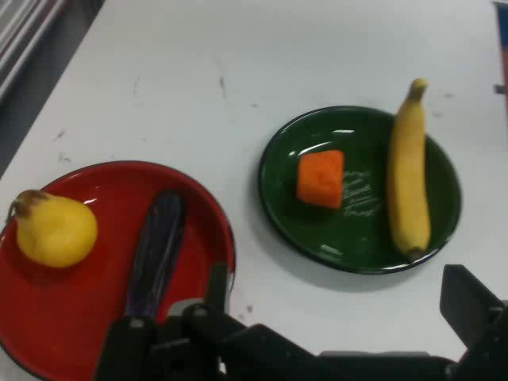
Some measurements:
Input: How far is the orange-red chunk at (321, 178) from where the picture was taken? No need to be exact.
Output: approximately 19 in
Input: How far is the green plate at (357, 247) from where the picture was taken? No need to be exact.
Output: approximately 20 in
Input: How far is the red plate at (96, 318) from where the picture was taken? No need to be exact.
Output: approximately 18 in
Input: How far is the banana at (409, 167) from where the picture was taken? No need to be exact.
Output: approximately 20 in
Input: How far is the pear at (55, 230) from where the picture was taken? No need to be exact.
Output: approximately 18 in
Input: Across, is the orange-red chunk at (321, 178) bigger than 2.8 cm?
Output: yes
